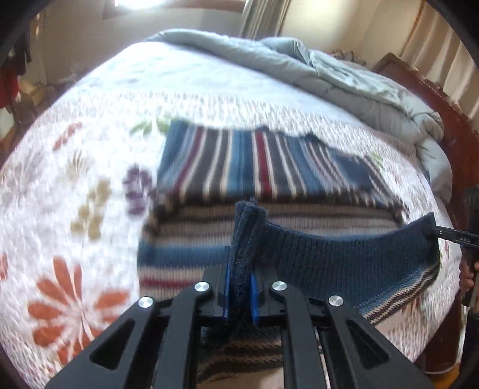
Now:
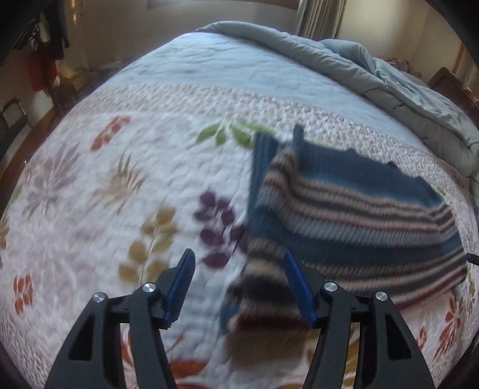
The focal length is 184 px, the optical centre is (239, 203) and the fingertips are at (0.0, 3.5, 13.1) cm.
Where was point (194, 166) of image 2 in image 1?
[126, 151]
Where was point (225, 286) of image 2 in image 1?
[141, 226]
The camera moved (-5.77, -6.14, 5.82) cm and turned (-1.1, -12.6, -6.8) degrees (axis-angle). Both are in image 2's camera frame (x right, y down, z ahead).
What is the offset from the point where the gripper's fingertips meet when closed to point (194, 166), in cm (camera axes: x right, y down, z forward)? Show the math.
Same point in image 1: (126, 151)
Lens distortion: too large to triangulate
Estimated depth ≈ 22.1 cm
Right of the camera ≈ -5.6 cm
Down from the camera ≈ -4.6 cm
From the fingertips = (right, down, depth) − fingertips = (-5.6, -4.6, 22.1) − (0.0, 3.5, 13.1) = (-5.6, -8.1, 9.0) cm
Between the fingers? no
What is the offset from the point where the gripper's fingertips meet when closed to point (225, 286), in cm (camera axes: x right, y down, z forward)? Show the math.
Same point in image 1: (141, 226)
Lens distortion: large, but it has little effect on this depth
Corrected for the turn = (141, 226) rotated by (1.1, 12.6, 6.8) degrees = (187, 212)
Shift in y = 212 − 286 = -74 px
Pixels from centre = 212 − 203 = 9 px
Depth = (focal length × move down − pixels from centre × move ahead) / shift = (184 × (-6.14) − 9 × 5.82) / (-74) = (-1129.76 − 52.38) / (-74) = -1182.14 / (-74) = 16.0 cm
Right of the camera ≈ -1.3 cm
Down from the camera ≈ 7.8 cm
From the fingertips = (right, down, depth) − fingertips = (-1.3, 7.8, 16.0) − (0.0, 3.5, 13.1) = (-1.3, 4.3, 2.9) cm
Between the fingers? no
